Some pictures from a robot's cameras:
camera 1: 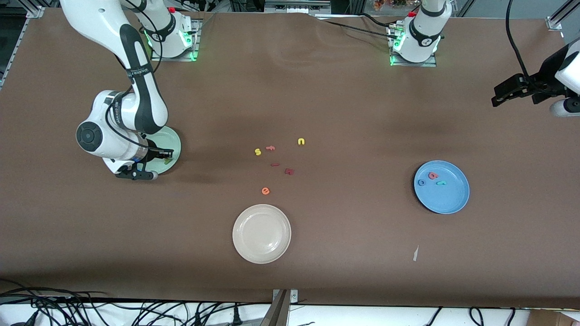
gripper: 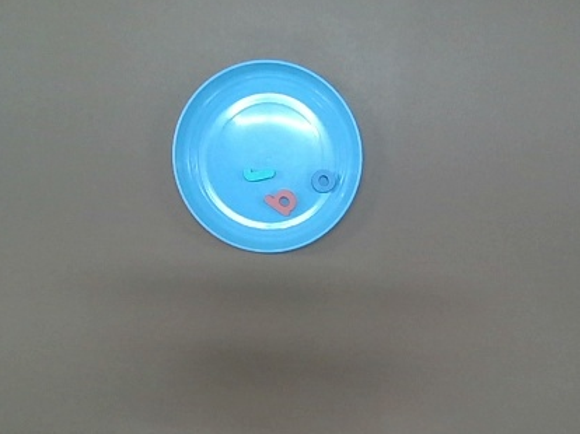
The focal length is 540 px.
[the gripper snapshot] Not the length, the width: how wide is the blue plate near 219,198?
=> 20.0 centimeters
